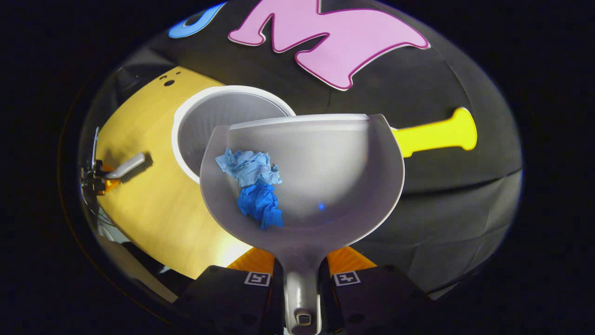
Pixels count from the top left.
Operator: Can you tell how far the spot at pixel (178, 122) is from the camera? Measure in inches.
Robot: 6.8 inches
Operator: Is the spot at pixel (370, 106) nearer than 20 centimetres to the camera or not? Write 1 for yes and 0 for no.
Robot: 0
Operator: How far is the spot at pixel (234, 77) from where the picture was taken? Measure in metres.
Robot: 0.389 metres
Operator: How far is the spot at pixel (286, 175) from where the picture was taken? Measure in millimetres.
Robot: 165 millimetres
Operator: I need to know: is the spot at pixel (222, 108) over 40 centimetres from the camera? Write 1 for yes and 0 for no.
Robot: 0
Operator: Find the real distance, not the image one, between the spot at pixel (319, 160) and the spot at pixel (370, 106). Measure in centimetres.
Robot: 28.0 centimetres
